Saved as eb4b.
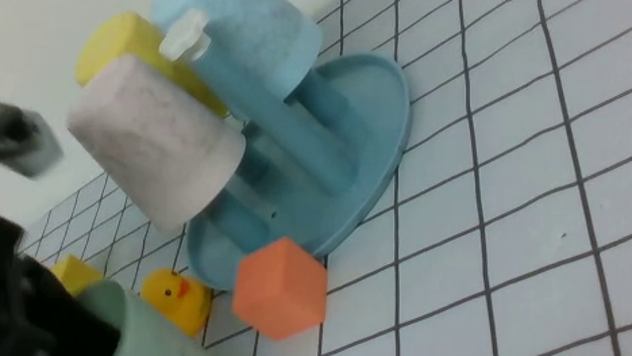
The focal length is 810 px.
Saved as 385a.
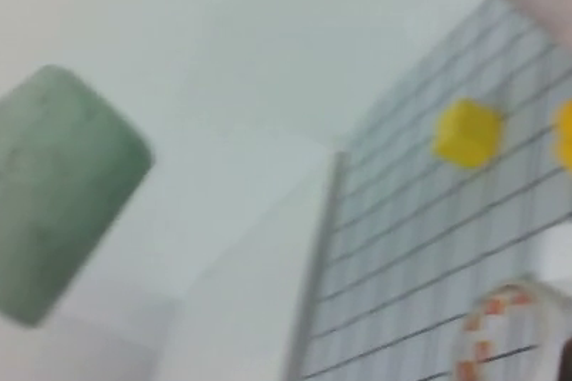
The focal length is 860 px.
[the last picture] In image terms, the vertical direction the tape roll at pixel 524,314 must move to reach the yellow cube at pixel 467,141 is up.
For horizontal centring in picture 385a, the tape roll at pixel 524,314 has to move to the left.
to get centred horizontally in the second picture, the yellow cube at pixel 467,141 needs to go left.
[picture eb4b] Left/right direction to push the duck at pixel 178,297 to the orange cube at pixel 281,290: right.
